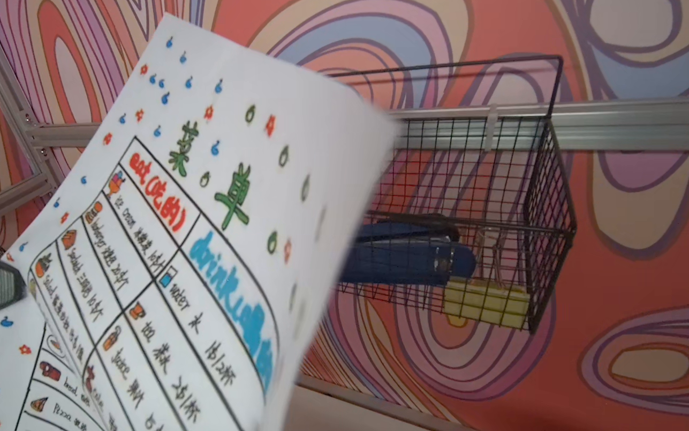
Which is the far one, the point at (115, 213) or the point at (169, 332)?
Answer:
The point at (115, 213).
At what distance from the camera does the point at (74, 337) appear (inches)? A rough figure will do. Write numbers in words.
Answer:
Six inches.
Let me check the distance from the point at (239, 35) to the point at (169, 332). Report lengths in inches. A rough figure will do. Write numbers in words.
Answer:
Sixteen inches.
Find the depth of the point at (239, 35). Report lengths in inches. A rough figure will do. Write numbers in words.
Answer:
Eighteen inches.
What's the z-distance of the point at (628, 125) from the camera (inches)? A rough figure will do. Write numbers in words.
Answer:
Fifteen inches.
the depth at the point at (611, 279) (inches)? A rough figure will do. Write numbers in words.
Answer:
Eighteen inches.
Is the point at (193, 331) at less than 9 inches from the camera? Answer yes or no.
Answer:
Yes.
